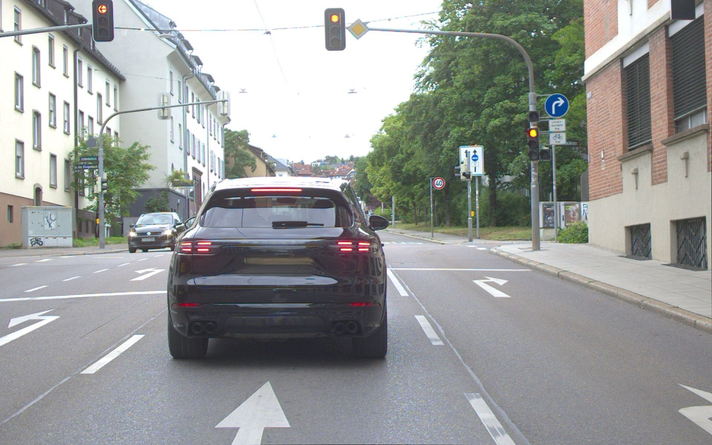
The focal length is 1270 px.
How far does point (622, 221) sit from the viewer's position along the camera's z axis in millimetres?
29251

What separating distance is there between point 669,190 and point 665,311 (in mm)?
8881

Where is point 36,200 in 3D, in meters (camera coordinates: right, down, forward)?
(-13.89, -0.77, 55.61)

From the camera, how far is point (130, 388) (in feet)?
32.7

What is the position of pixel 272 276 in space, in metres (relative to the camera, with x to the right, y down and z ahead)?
(-0.68, 0.48, 10.58)

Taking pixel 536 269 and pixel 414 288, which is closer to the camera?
pixel 414 288

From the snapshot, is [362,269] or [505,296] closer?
[362,269]

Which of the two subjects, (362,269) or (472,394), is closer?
(472,394)

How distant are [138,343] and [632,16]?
18.0m

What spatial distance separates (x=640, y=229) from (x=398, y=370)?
702 inches

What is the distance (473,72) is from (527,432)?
167 ft

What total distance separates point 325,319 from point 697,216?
14.0 meters

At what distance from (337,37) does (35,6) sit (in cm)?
2856

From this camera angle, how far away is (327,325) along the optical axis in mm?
10608

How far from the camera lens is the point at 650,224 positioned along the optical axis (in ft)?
87.3

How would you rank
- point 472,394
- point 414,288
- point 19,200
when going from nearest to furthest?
point 472,394
point 414,288
point 19,200

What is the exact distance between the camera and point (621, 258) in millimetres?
27311

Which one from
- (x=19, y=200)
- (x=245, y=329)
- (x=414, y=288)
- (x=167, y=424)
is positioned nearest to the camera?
(x=167, y=424)

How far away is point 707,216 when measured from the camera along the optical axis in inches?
882

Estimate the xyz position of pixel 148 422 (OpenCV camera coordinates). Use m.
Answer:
(-1.39, 1.38, 8.61)

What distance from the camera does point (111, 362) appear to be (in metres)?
11.6

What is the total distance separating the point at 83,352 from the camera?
41.0ft

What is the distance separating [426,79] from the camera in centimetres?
6496
